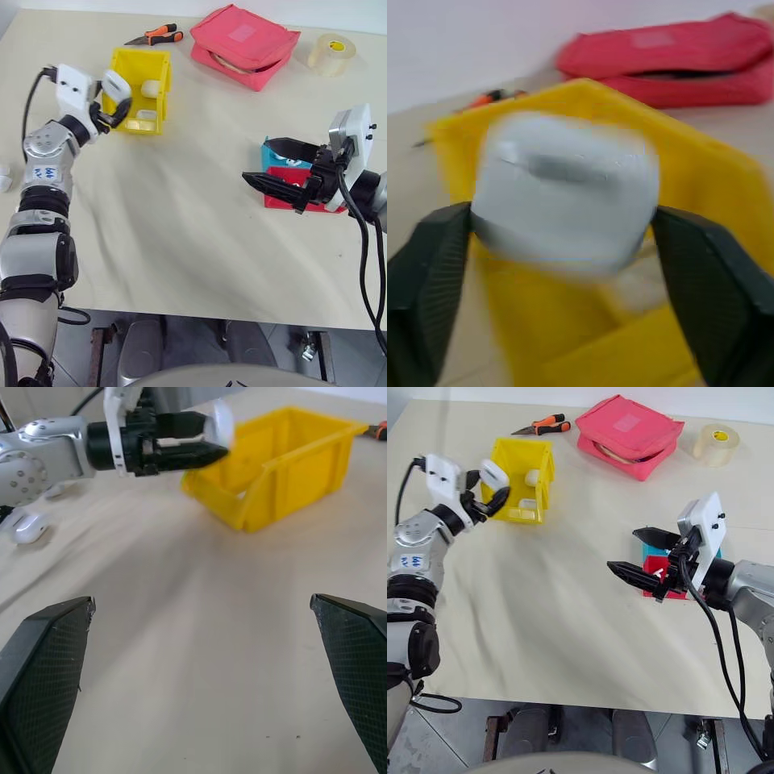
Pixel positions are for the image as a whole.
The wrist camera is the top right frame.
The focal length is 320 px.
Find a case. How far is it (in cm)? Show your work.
Location: (564, 194)
Edges: (477, 179), (653, 213)
Size in pixels = √((653 − 477)² + (213 − 179)²) = 179 px
Physical size ≈ 5.1 cm
Depth = focal length × physical size ÷ size in pixels = 320 × 5.1 ÷ 179 = 9.1 cm
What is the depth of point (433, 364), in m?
0.07
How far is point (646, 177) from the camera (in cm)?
8.6
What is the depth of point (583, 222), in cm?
9.0
